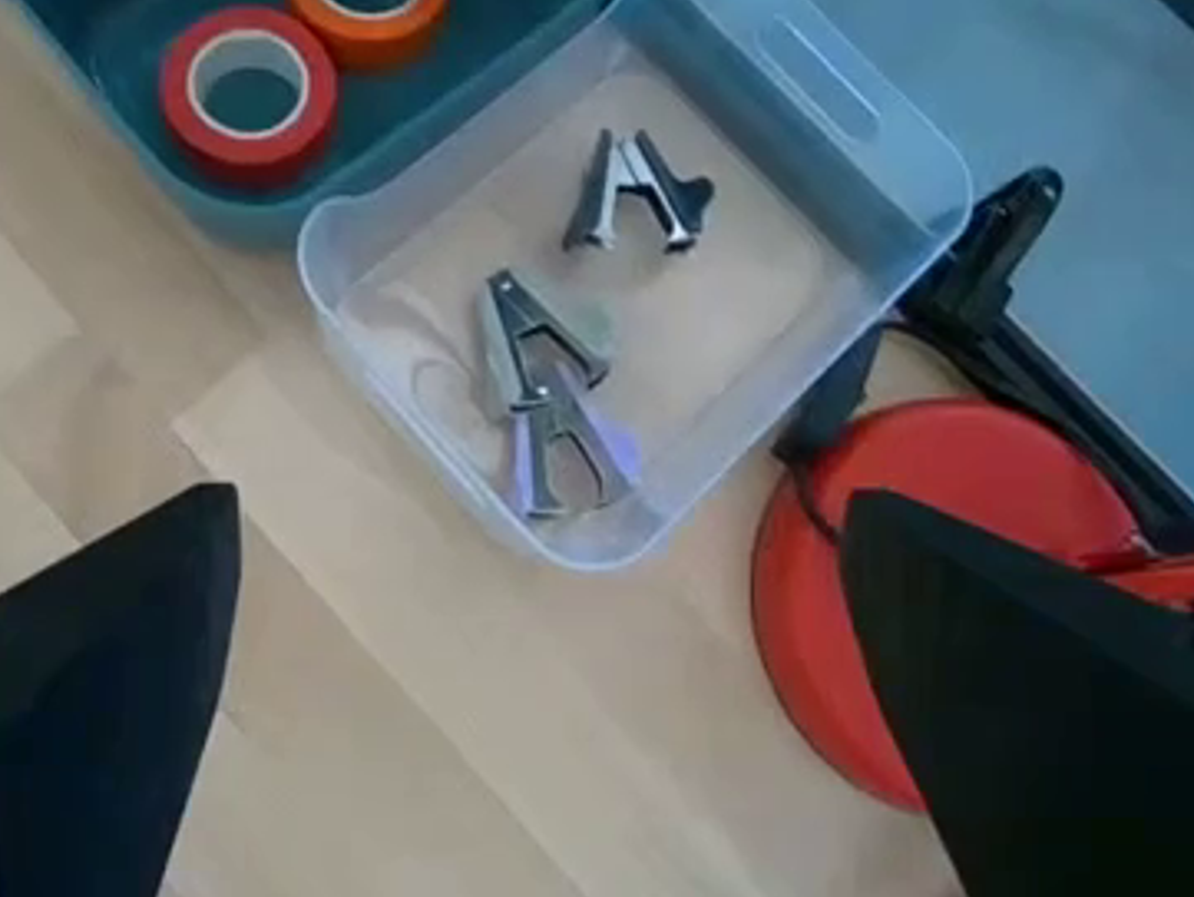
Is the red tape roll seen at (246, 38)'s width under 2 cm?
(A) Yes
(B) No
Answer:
B
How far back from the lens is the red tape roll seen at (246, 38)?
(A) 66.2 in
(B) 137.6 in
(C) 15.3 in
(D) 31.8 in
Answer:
C
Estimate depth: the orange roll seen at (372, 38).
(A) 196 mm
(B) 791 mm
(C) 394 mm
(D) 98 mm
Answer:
C
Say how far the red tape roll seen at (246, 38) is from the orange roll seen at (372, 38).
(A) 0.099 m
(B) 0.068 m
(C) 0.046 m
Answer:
C
